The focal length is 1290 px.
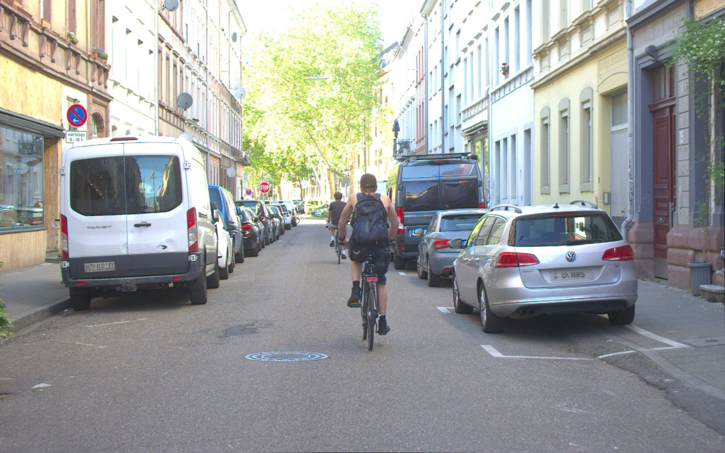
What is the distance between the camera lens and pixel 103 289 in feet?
62.0

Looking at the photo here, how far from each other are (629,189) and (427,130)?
173ft

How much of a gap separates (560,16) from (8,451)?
27343mm

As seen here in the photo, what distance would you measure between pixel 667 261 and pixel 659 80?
3.18 meters

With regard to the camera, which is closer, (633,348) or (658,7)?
(633,348)

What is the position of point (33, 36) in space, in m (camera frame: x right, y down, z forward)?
(-6.73, -3.80, 26.66)

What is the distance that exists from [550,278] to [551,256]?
24 centimetres

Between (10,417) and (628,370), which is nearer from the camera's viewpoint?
(10,417)

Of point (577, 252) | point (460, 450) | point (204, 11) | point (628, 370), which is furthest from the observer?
point (204, 11)

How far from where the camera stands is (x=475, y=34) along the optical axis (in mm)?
51731

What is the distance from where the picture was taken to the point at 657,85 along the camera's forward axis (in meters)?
22.9

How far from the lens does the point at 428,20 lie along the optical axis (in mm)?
77597

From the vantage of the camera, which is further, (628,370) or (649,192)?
(649,192)

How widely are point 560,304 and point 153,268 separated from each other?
21.9 feet

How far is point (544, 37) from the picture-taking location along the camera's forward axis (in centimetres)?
3484

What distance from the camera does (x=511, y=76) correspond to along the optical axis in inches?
1622

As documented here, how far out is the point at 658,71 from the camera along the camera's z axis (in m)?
22.9

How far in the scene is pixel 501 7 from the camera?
141 ft

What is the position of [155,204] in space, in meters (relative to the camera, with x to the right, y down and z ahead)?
(-2.93, -0.25, 18.50)

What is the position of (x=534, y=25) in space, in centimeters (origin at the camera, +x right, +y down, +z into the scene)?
(495, -551, 3659)

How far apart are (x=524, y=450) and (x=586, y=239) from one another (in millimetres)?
6672

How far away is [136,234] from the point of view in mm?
18454

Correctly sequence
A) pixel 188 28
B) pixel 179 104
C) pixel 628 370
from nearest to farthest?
1. pixel 628 370
2. pixel 179 104
3. pixel 188 28
